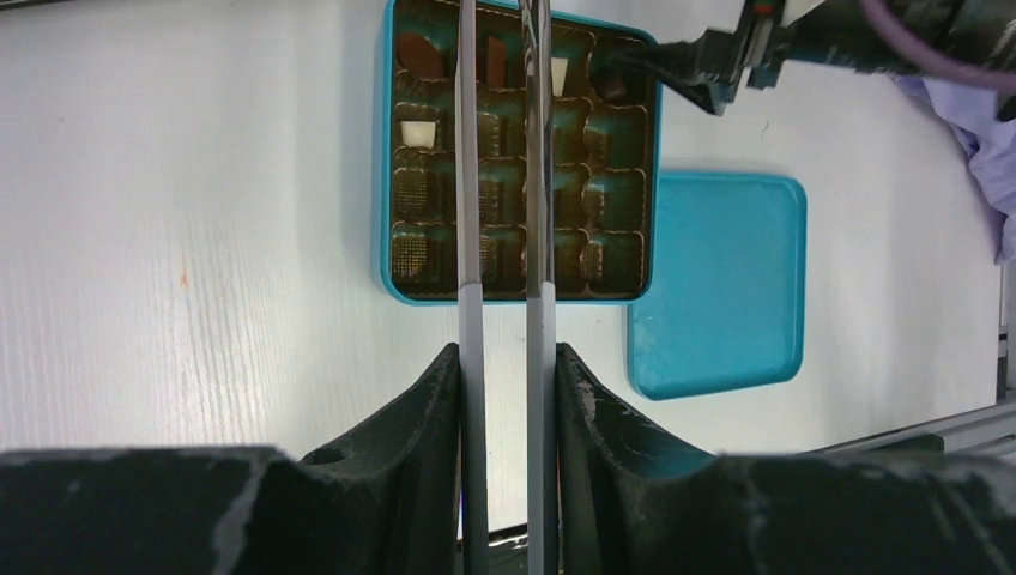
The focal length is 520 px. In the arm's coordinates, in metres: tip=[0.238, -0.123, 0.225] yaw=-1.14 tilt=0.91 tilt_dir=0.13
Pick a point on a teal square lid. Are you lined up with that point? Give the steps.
Teal square lid: pixel (718, 314)
Going straight down, the gripper lands at: (398, 308)
Gap right in the image ≈ 0.272 m
Gap up in the image ≈ -0.013 m
Image right, in the arm's axes = (cos(yaw), sin(yaw)) = (cos(-1.14), sin(-1.14)) = (0.418, -0.909)
Image up, in the arm's axes = (-sin(yaw), cos(yaw)) = (0.909, 0.418)
Move = gap right × image right + gap up × image up = 0.272 × (0.418, -0.909) + (-0.013) × (0.909, 0.418) = (0.102, -0.253) m
Goal = tip + move = (0.238, -0.123) + (0.102, -0.253) = (0.340, -0.376) m
Distance to move = √(0.102² + (-0.253)²) = 0.273 m
Lined up (within 0.02 m)? 0.273 ≥ 0.02, so no
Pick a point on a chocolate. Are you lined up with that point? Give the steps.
Chocolate: pixel (417, 54)
Going straight down, the gripper lands at: (398, 308)
Gap right in the image ≈ 0.006 m
Gap up in the image ≈ 0.152 m
Image right, in the arm's axes = (cos(yaw), sin(yaw)) = (cos(-1.14), sin(-1.14)) = (0.418, -0.909)
Image up, in the arm's axes = (-sin(yaw), cos(yaw)) = (0.909, 0.418)
Move = gap right × image right + gap up × image up = 0.006 × (0.418, -0.909) + 0.152 × (0.909, 0.418) = (0.141, 0.058) m
Goal = tip + move = (0.238, -0.123) + (0.141, 0.058) = (0.379, -0.065) m
Distance to move = √(0.141² + 0.058²) = 0.152 m
Lined up (within 0.02 m)? 0.152 ≥ 0.02, so no
